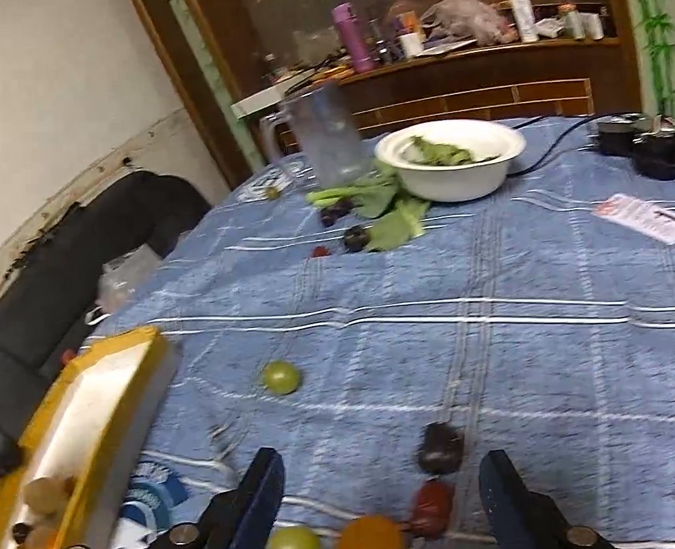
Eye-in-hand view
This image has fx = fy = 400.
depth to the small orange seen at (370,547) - 136 mm
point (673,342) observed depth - 174 mm
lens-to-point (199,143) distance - 1729 mm
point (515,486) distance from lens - 76 mm
